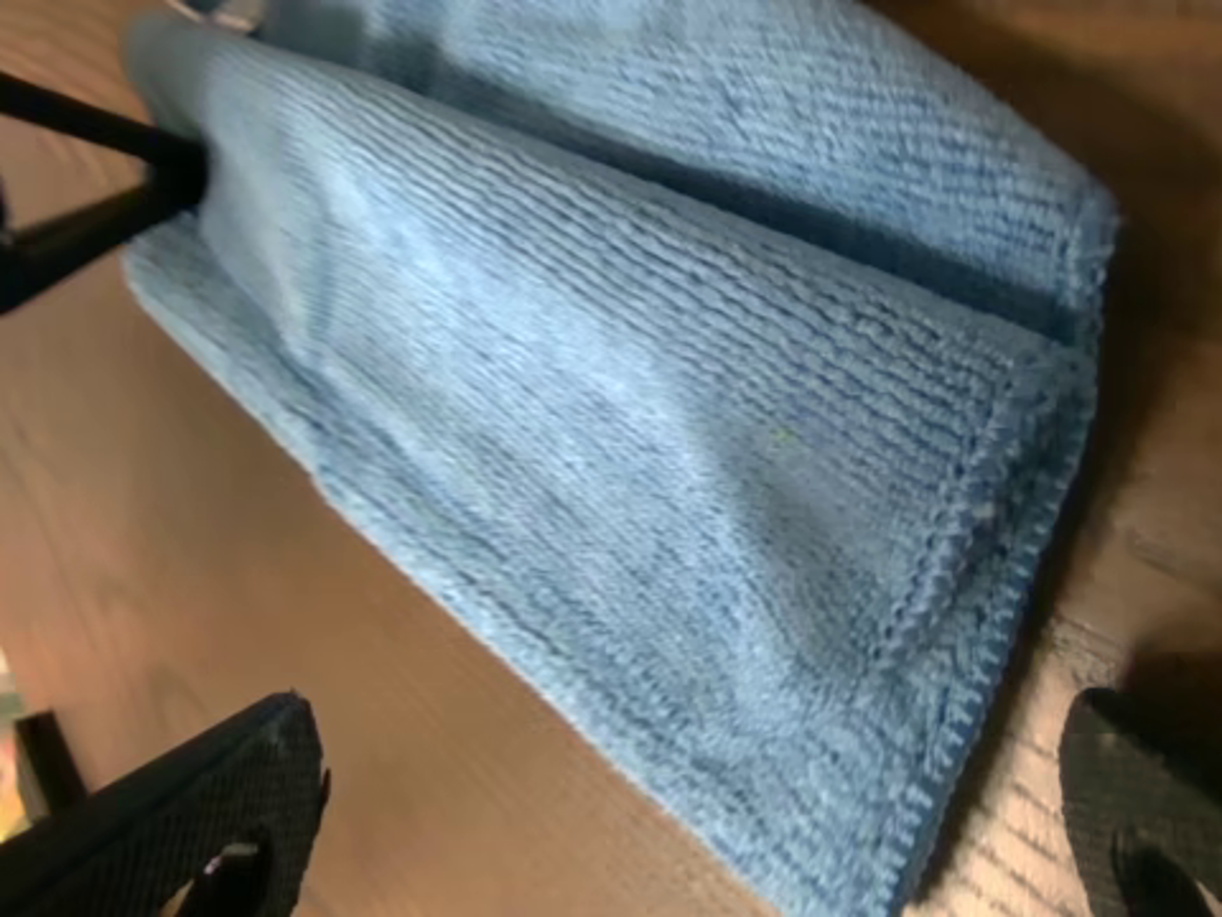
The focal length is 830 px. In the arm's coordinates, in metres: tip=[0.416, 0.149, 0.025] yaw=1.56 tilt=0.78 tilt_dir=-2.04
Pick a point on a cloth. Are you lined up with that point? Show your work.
Cloth: pixel (627, 271)
Going straight down, the gripper lands at: (801, 694)
Error right in the picture ≈ -0.026 m
Error up in the picture ≈ 0.058 m
Picture right, in the arm's axes = (cos(yaw), sin(yaw)) = (cos(1.56), sin(1.56)) = (0.011, 1.000)
Picture up, in the arm's axes = (-sin(yaw), cos(yaw)) = (-1.000, 0.011)
Move = error right × picture right + error up × picture up = -0.026 × (0.011, 1.000) + 0.058 × (-1.000, 0.011) = (-0.058, -0.025) m
Target = tip + move = (0.416, 0.149) + (-0.058, -0.025) = (0.358, 0.124) m
Length of the move = √((-0.058)² + (-0.025)²) = 0.063 m
Lined up (within 0.02 m)? 0.063 ≥ 0.02, so no
